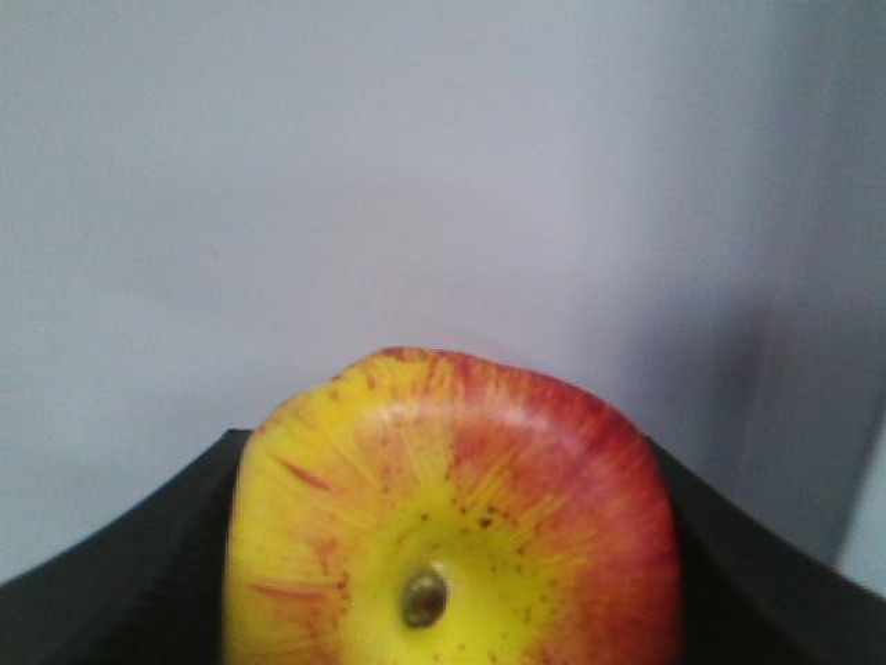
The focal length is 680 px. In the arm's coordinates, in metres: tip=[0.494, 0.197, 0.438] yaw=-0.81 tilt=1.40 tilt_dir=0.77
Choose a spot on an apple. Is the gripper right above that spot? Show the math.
Apple: pixel (457, 518)
Where the gripper would land: (441, 477)
Error right in the picture ≈ 0.003 m
Error up in the picture ≈ -0.023 m
Picture right, in the arm's axes = (cos(yaw), sin(yaw)) = (cos(-0.81), sin(-0.81)) = (0.689, -0.724)
Picture up, in the arm's axes = (-sin(yaw), cos(yaw)) = (0.724, 0.689)
Move = error right × picture right + error up × picture up = 0.003 × (0.689, -0.724) + (-0.023) × (0.724, 0.689) = (-0.015, -0.018) m
New position = tip + move = (0.494, 0.197) + (-0.015, -0.018) = (0.479, 0.179) m
Length of the move = √((-0.015)² + (-0.018)²) = 0.023 m
Lined up (within 0.02 m)? 0.023 ≥ 0.02, so no
